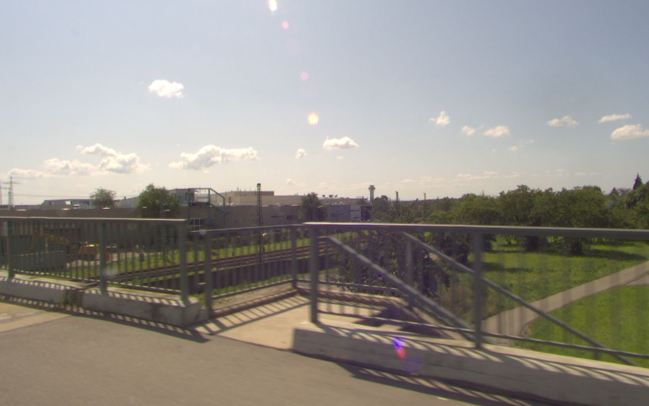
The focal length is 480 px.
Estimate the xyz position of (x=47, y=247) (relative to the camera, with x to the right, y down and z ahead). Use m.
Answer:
(-4.11, 0.63, 7.32)

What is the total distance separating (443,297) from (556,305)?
11.7 m

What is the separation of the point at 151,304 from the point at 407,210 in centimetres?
2545

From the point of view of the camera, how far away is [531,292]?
46.1 m

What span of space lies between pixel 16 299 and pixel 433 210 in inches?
2538

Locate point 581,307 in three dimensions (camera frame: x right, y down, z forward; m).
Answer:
(21.62, 8.49, 38.95)

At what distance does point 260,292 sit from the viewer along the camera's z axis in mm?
50488

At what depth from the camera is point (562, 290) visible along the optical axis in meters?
48.1

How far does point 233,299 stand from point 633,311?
35.5 meters

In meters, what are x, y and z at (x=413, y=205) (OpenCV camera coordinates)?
(6.36, 0.16, 33.47)

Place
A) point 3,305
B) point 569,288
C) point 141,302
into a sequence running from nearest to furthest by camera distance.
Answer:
point 3,305 < point 141,302 < point 569,288

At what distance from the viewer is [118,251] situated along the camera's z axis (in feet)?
20.2

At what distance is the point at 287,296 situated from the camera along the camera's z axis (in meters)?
47.8

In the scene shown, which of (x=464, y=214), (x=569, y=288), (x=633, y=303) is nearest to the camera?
(x=633, y=303)

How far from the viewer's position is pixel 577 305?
39.6m

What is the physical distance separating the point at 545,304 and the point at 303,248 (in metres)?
41.0

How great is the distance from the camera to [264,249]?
655 centimetres

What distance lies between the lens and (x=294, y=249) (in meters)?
7.14

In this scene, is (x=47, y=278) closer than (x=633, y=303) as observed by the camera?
Yes

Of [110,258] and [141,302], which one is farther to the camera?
[141,302]

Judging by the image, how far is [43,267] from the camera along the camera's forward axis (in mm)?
7279

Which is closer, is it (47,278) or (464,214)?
(47,278)

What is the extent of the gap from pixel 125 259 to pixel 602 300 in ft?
151
